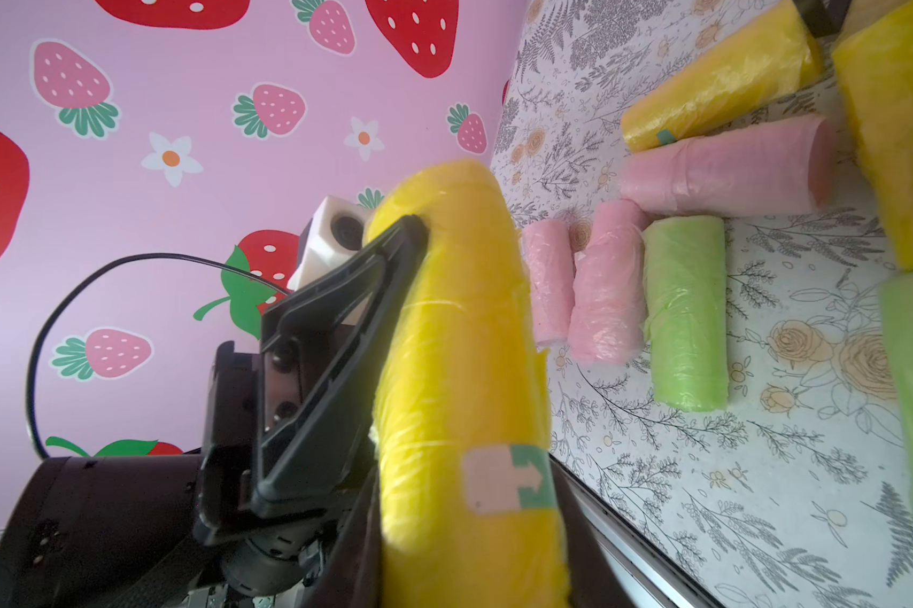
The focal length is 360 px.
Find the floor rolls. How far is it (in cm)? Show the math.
Position in the image: (681, 316)
Opposite edges: (683, 216), (688, 411)
Size in the image = sqrt((688 - 683)^2 + (411 - 216)^2) = 195 px
Actual size ≈ 13.7 cm
Distance = focal length * actual size / size in the image = 360 * 13.7 / 195 = 25.3 cm
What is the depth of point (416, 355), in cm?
8.8
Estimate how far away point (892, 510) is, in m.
0.198
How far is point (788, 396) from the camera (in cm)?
24.3
